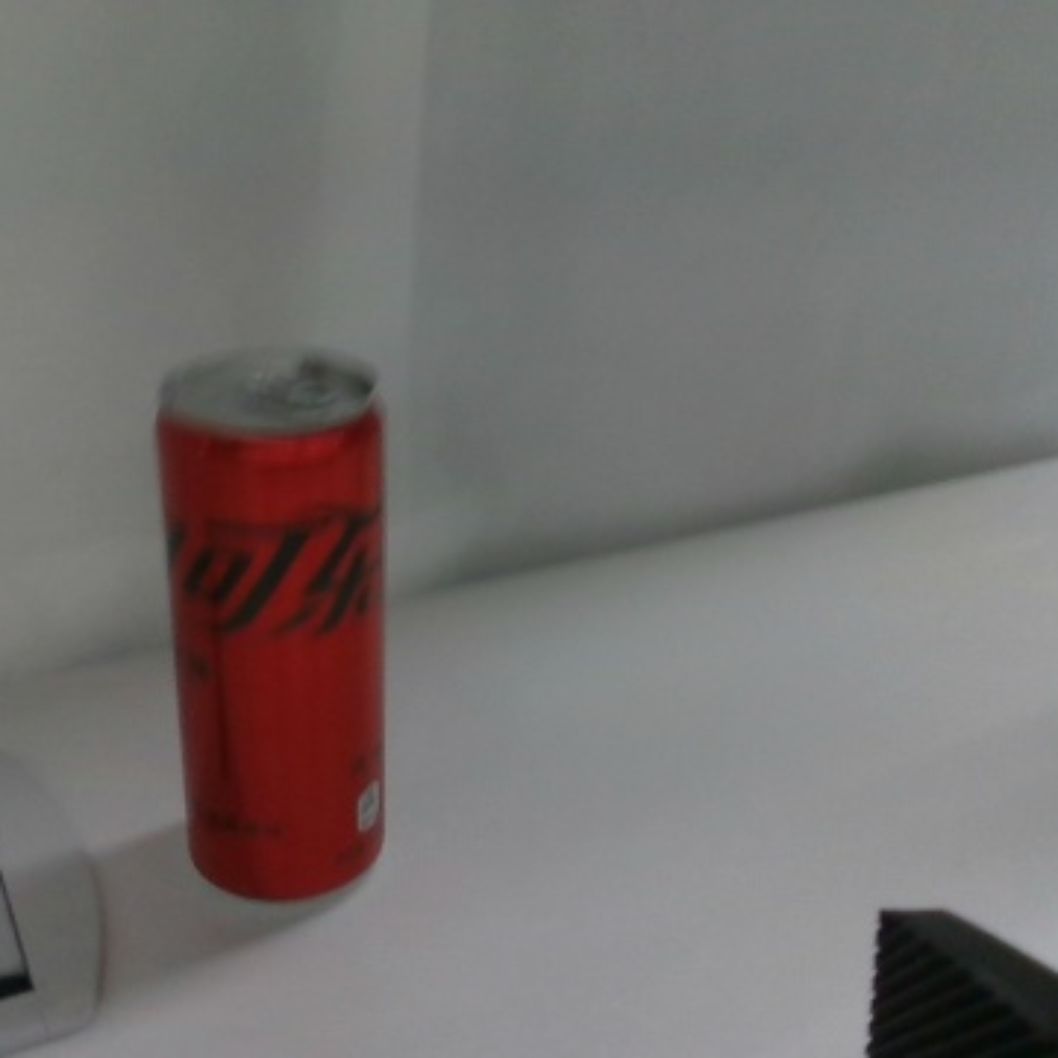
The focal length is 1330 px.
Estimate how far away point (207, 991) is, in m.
0.334
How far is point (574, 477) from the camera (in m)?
0.523
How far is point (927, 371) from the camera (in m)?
0.589
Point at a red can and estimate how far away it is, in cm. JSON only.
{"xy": [268, 427], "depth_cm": 28.7}
